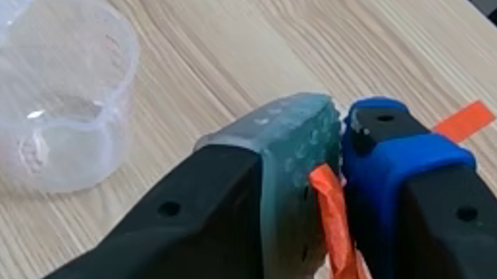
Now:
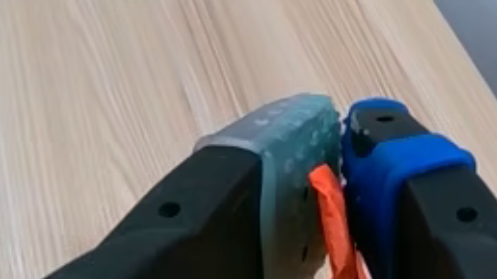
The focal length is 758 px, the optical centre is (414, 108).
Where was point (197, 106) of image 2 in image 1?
out of view
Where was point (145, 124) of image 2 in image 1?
out of view
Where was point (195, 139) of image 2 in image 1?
out of view
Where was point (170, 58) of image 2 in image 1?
out of view
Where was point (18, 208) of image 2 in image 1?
out of view
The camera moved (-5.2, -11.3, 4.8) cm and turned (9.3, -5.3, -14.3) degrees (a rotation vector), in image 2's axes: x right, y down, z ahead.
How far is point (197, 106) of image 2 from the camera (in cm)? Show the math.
Same point in image 1: out of view, so can't triangulate
Estimated depth ~ 55.4 cm
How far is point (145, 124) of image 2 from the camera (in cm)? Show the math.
Same point in image 1: out of view, so can't triangulate
Estimated depth ~ 53.0 cm
